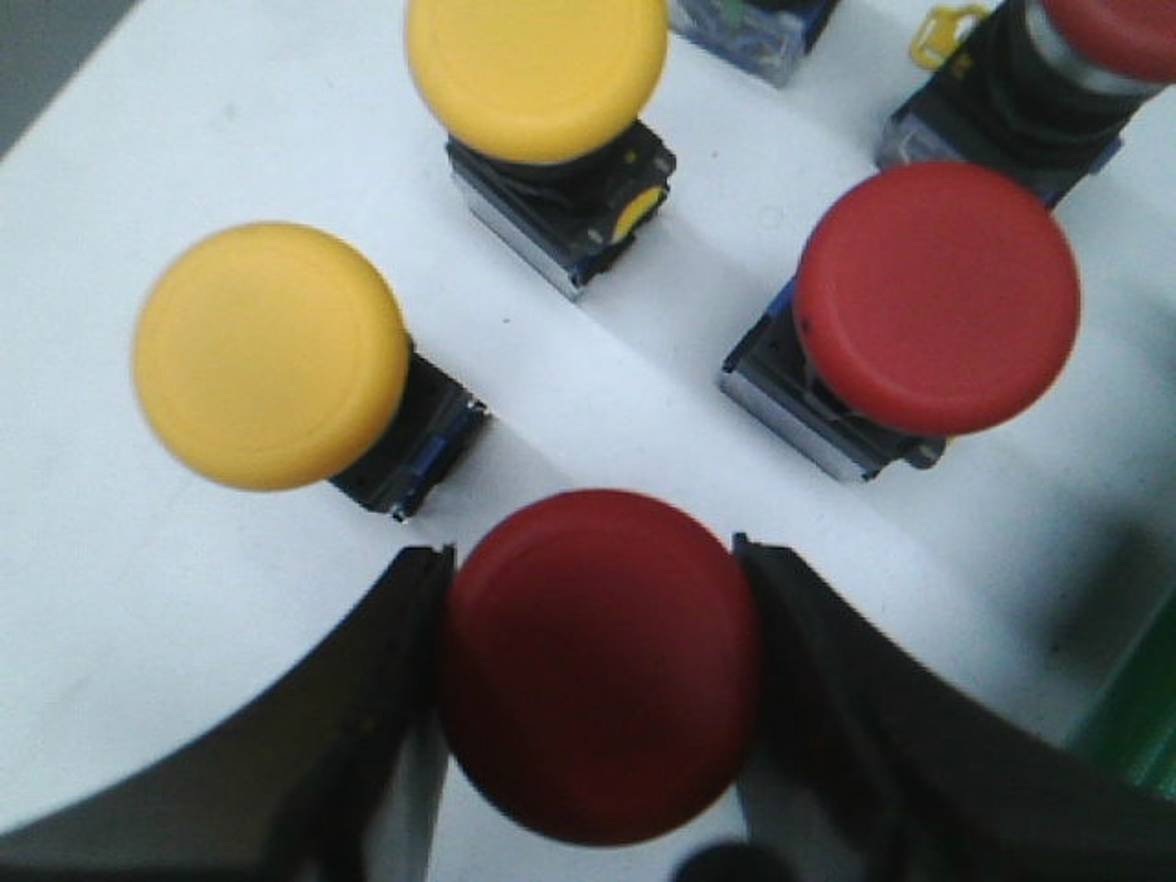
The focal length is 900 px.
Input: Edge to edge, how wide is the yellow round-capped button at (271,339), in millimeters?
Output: 36 mm
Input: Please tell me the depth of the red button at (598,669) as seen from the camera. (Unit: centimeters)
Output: Estimated at 10.0 cm.
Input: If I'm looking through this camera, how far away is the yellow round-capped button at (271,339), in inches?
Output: Close to 4.9 in.
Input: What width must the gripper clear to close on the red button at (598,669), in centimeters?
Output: Approximately 3.6 cm.
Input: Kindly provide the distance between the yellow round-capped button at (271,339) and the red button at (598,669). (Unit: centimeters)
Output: About 6.3 cm apart.
